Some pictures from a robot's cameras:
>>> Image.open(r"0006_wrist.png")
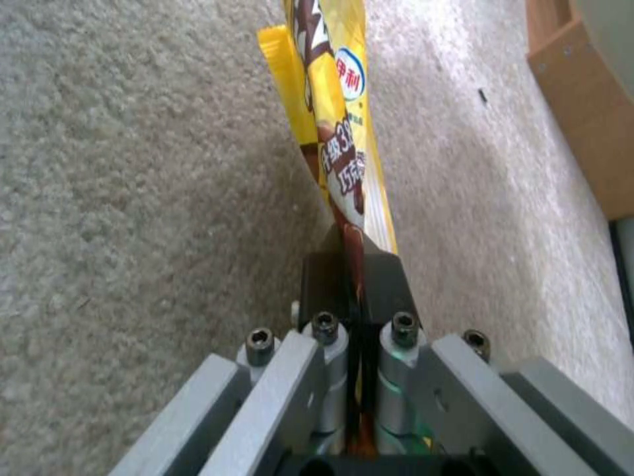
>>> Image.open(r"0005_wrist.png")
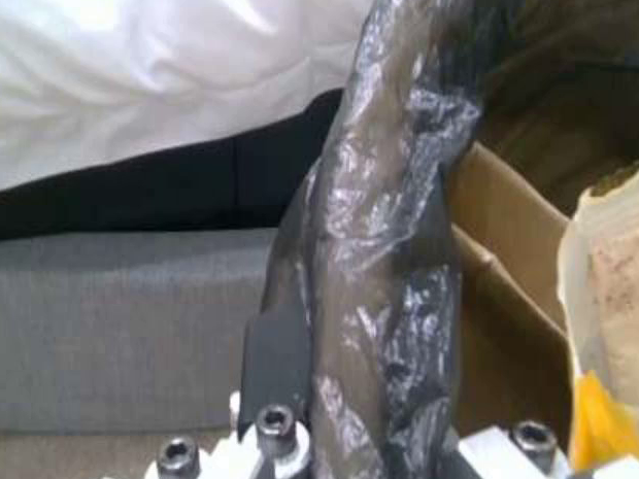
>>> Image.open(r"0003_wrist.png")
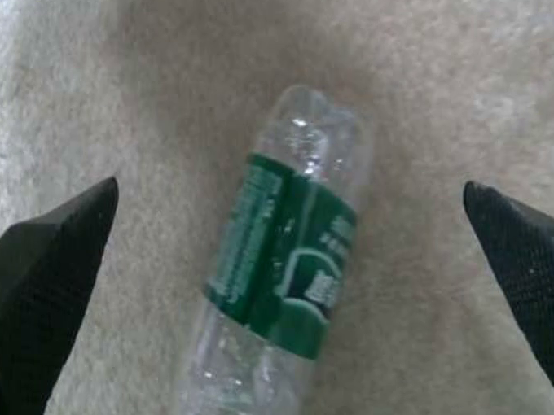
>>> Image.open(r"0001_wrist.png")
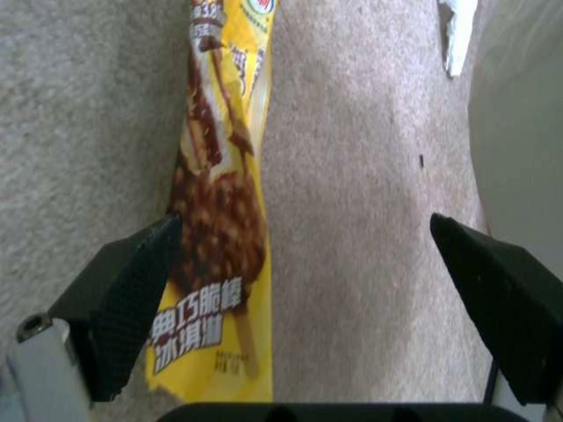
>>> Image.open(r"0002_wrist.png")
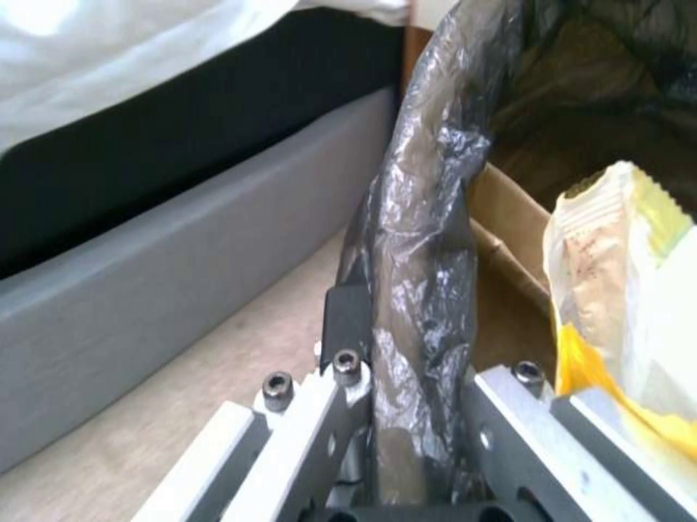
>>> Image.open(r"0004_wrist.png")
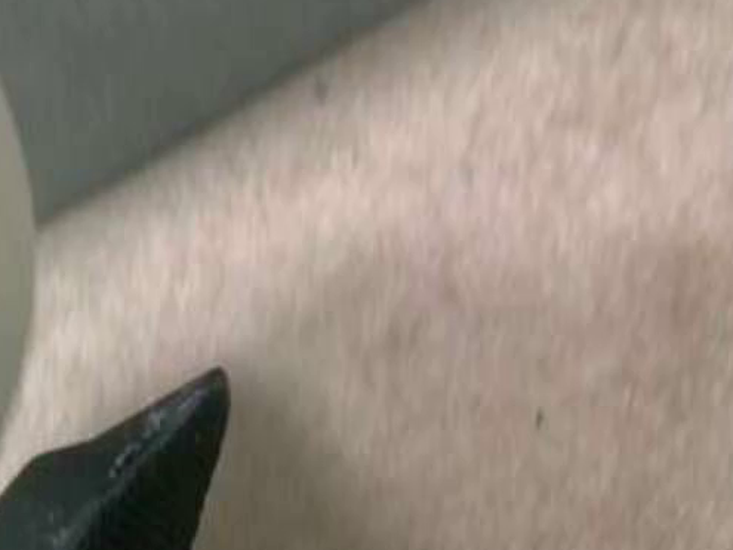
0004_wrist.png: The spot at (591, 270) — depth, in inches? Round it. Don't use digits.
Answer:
fourteen inches
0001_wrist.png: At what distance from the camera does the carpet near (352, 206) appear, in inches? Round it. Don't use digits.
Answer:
eleven inches
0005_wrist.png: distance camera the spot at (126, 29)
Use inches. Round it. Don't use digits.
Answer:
eleven inches
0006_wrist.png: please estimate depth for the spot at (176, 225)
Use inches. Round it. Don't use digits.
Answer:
four inches
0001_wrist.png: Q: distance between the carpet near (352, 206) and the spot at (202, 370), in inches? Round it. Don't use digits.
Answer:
seven inches
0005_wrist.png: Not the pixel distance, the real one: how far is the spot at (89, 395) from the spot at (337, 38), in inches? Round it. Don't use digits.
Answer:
thirteen inches
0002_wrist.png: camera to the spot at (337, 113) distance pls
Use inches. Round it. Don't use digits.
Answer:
twenty-five inches
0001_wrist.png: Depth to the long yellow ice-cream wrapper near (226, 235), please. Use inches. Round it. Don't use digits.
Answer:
six inches
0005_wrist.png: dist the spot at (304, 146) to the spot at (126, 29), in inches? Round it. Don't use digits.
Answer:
seven inches
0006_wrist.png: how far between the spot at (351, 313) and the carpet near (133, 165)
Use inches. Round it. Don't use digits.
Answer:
three inches
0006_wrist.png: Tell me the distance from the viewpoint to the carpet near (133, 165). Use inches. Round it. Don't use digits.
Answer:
four inches
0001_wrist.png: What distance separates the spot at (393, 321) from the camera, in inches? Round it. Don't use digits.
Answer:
thirteen inches
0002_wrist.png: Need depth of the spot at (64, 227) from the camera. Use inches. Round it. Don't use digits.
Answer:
fifteen inches
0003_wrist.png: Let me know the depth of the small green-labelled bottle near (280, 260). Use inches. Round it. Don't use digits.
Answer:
six inches
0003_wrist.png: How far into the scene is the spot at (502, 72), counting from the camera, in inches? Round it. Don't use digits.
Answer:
eight inches
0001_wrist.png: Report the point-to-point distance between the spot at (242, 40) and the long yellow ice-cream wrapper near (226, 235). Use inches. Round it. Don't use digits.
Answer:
four inches
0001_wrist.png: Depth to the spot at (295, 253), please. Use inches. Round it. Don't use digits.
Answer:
nine inches
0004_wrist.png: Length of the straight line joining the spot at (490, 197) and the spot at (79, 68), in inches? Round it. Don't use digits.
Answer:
nine inches
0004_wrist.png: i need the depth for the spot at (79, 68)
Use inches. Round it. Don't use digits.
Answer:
seventeen inches
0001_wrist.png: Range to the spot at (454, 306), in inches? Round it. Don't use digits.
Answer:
eighteen inches
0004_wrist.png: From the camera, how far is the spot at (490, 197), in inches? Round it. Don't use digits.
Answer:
sixteen inches
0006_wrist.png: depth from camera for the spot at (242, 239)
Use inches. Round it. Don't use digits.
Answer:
five inches
